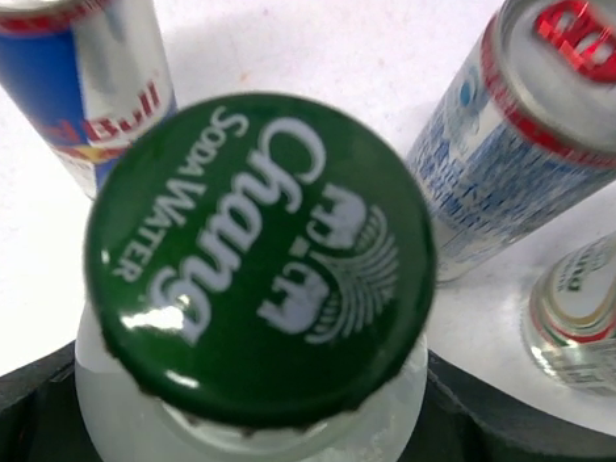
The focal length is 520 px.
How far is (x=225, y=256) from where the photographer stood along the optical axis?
0.068 meters

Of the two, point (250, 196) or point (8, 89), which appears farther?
point (8, 89)

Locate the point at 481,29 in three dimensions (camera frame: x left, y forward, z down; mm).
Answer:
(-95, 297, -111)

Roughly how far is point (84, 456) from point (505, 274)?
0.682ft

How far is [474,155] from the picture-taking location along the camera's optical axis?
14.5cm

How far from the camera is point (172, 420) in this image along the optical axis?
0.083 m

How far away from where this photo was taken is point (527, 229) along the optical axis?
169mm

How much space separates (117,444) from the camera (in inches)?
3.50

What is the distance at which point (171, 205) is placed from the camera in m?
0.071

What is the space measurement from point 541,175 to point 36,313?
0.205m

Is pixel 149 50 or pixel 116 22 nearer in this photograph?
pixel 116 22

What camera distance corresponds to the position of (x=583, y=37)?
5.06 inches

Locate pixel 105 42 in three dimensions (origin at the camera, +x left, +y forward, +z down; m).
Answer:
(0.052, 0.133, -0.049)

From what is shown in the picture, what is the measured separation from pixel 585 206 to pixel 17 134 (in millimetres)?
284

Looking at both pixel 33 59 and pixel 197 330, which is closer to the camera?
pixel 197 330

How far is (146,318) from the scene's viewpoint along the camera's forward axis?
66 mm

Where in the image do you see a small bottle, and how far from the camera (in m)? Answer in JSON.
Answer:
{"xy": [260, 257], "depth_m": 0.068}

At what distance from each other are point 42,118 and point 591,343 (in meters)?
0.203

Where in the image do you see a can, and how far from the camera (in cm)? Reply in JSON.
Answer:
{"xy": [70, 54], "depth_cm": 13.0}
